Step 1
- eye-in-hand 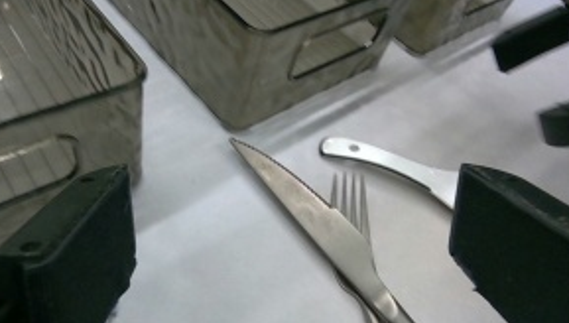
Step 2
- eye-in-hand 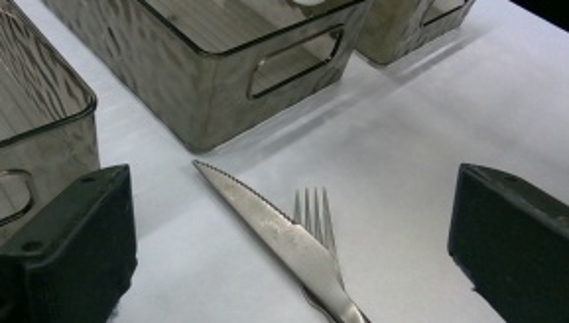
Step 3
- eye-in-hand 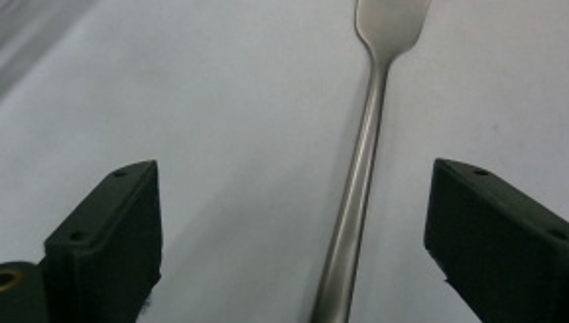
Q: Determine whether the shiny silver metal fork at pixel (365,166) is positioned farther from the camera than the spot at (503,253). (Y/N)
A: Y
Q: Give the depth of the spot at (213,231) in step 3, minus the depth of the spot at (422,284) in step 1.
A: -9.6 cm
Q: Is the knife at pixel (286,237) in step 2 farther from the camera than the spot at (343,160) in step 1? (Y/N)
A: N
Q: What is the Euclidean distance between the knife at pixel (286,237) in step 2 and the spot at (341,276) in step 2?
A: 3.6 cm
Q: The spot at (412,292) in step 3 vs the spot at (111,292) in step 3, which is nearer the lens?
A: the spot at (111,292) in step 3
